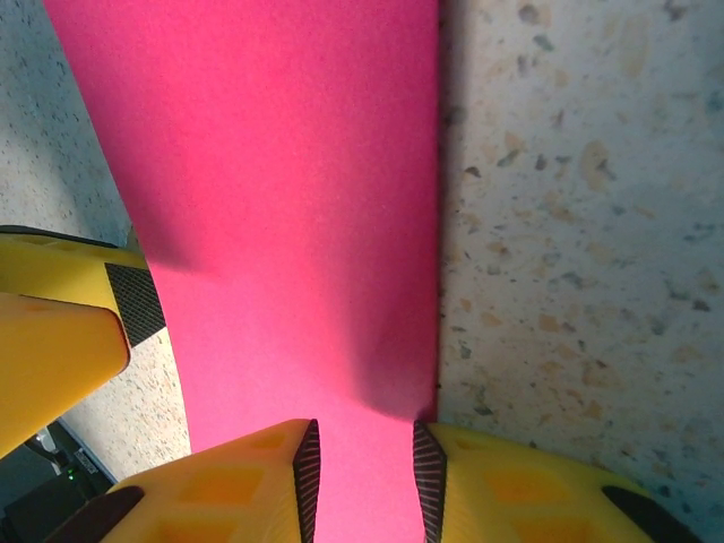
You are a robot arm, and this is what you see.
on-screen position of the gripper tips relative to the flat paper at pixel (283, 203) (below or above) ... below
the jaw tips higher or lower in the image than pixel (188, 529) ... higher
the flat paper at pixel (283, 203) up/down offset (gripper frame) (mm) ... up: 46
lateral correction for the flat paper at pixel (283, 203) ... left
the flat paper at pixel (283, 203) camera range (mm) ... 89
